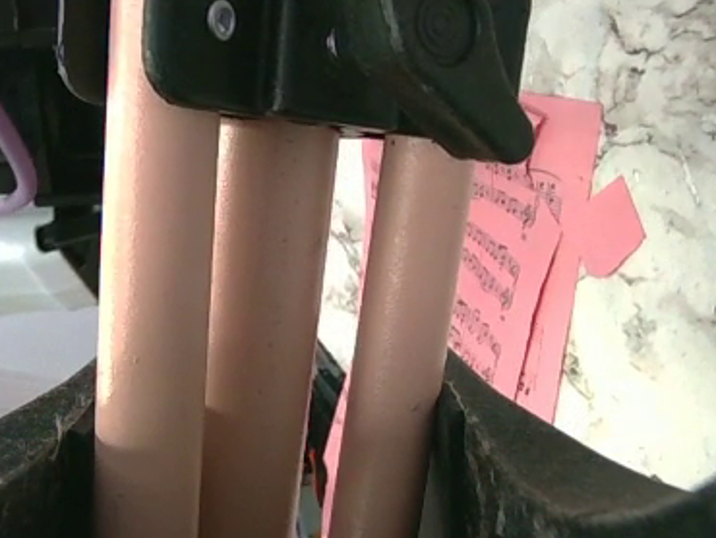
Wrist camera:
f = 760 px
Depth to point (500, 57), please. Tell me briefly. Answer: The range from the camera to point (500, 57) is 9.9 cm.
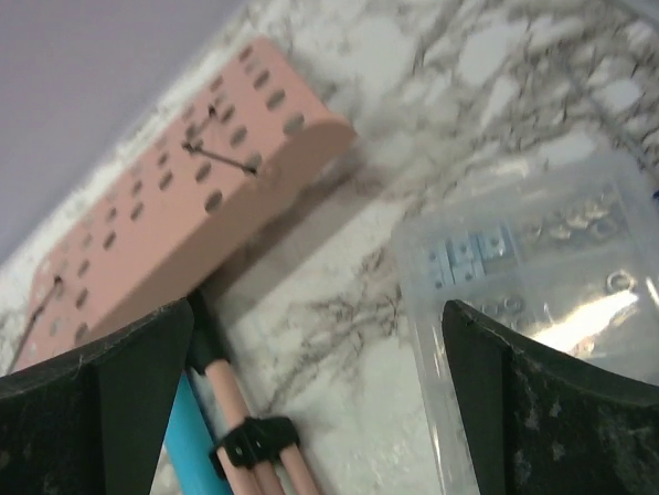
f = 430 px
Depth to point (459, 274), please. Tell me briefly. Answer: The range from the camera to point (459, 274) is 28.2 cm.
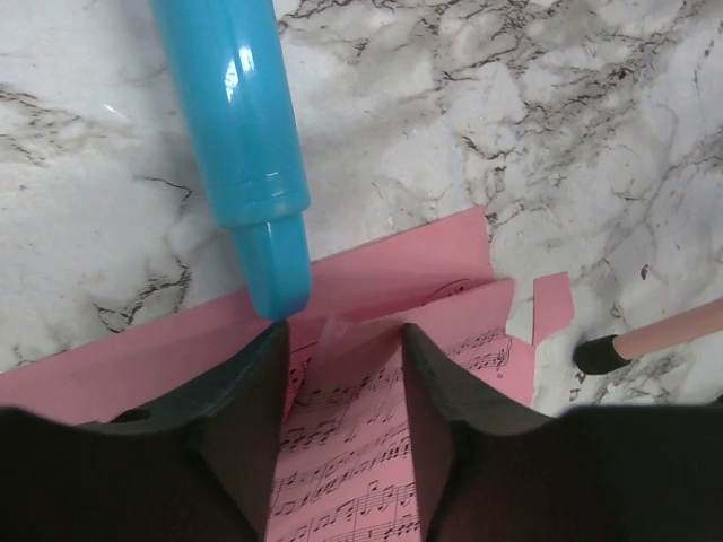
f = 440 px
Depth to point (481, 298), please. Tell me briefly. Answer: The range from the camera to point (481, 298) is 20.2 cm.
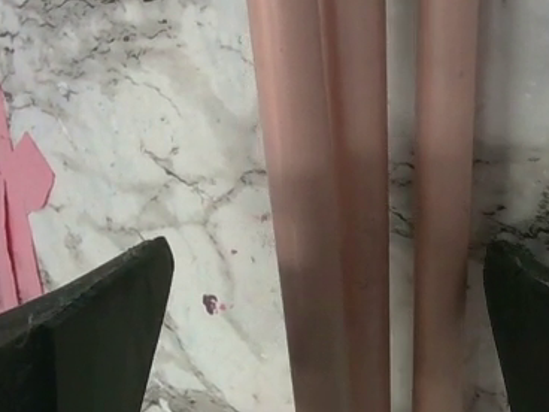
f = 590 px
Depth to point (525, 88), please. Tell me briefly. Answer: The range from the camera to point (525, 88) is 12.7 cm.
